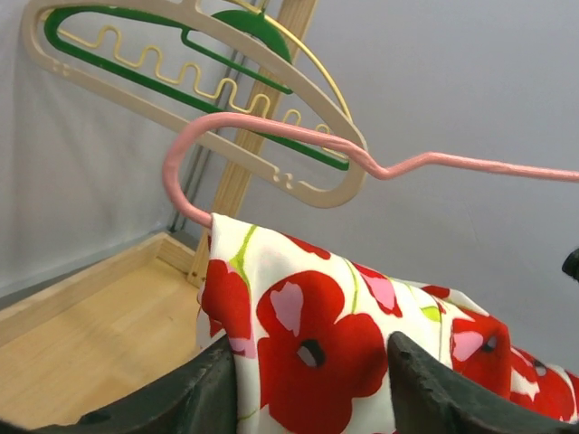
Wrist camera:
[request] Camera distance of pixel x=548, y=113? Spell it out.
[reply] Fifty-nine centimetres.
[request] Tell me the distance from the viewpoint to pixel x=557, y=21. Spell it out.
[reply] Fifty-six centimetres.
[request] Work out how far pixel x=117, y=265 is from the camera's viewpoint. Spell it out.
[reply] Sixty-seven centimetres.
